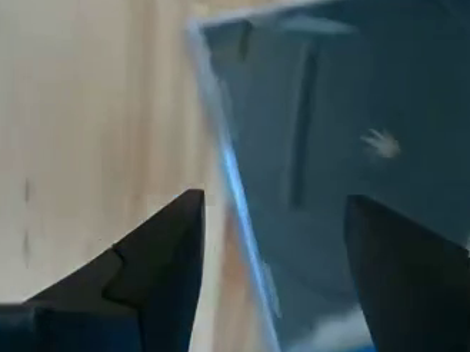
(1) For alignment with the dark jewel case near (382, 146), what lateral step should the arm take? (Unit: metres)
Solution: 0.047 metres to the right
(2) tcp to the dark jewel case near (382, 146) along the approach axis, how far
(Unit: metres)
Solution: 0.082 metres
